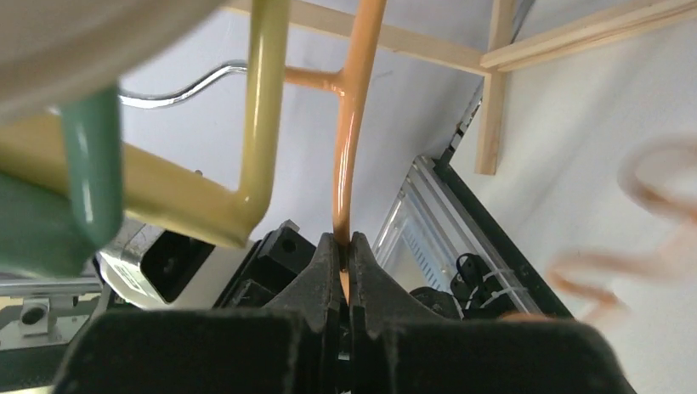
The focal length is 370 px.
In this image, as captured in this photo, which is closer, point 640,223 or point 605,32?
point 640,223

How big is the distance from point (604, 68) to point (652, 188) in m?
0.122

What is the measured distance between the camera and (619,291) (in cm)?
31.9

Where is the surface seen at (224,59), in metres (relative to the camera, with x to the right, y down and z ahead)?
(-0.152, -0.170, 0.449)

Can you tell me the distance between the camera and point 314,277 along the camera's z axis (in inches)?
3.77

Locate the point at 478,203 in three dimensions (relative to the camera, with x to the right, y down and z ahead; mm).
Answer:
(176, 9, 496)

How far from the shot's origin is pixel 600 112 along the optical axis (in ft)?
1.126

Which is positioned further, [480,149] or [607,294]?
[480,149]

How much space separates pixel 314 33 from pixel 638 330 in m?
0.455

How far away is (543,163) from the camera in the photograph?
398mm

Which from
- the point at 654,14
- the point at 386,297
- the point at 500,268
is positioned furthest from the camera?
the point at 500,268

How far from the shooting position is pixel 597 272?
0.337 m

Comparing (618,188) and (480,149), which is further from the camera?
(480,149)

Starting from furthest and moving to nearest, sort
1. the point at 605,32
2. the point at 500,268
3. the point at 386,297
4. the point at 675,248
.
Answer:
the point at 500,268, the point at 605,32, the point at 675,248, the point at 386,297

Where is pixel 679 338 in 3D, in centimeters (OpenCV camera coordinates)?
(25.4, 10.9, 27.8)

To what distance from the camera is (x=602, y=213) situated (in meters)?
0.337

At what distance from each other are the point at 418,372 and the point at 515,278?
44.4cm

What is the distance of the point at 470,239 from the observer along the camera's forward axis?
48.5cm

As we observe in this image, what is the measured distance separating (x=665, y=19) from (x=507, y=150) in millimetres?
185

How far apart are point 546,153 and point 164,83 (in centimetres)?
45.5

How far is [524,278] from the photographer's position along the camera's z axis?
41.5 cm

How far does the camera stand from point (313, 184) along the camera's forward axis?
0.618 meters

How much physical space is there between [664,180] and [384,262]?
0.474 m
